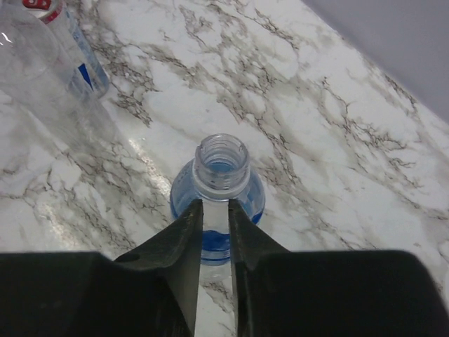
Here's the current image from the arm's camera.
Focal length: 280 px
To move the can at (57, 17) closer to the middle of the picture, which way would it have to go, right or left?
right
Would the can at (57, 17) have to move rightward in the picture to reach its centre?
yes
